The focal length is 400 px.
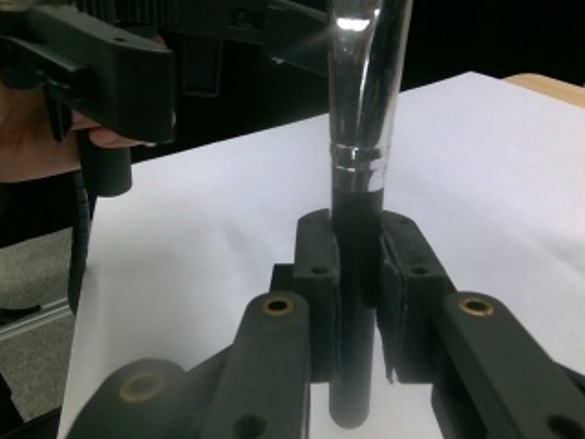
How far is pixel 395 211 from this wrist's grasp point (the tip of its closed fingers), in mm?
214

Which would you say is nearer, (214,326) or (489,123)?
(214,326)

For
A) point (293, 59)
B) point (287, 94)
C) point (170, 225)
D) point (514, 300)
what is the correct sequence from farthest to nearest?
1. point (287, 94)
2. point (170, 225)
3. point (514, 300)
4. point (293, 59)

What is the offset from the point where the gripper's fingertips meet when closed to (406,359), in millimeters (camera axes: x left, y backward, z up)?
(-6, 36, -21)

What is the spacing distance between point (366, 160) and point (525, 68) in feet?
3.790

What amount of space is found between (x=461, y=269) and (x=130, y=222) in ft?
0.933

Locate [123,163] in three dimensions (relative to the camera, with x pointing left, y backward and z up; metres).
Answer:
(0.088, -0.214, 0.029)

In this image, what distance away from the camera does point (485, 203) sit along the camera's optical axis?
0.983ft

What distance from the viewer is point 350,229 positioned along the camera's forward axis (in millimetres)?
79

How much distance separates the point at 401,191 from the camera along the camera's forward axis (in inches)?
13.13

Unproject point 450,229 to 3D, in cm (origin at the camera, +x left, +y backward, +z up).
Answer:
(-11.6, -28.3, -0.7)

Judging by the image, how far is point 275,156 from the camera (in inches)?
16.72

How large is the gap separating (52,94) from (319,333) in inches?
3.59

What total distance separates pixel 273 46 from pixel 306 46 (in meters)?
0.016

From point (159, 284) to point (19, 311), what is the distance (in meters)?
1.364

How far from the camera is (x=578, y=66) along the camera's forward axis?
1.054m

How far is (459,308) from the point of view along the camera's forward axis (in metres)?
0.065

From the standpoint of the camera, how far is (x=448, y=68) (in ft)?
2.980

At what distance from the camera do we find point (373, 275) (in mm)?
85

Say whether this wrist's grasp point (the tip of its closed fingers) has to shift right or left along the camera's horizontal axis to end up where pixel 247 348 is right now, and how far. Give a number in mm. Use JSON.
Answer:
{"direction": "left", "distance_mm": 22}

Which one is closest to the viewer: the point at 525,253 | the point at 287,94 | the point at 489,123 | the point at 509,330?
the point at 509,330

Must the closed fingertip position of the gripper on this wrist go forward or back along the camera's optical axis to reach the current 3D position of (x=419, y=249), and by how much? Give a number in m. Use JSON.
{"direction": "back", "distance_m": 0.034}

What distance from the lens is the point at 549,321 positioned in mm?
210

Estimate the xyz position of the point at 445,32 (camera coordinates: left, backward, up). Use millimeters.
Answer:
(-341, -859, 418)

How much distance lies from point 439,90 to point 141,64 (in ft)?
1.582

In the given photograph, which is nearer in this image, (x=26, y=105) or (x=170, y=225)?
(x=26, y=105)

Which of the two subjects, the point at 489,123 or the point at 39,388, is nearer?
the point at 489,123
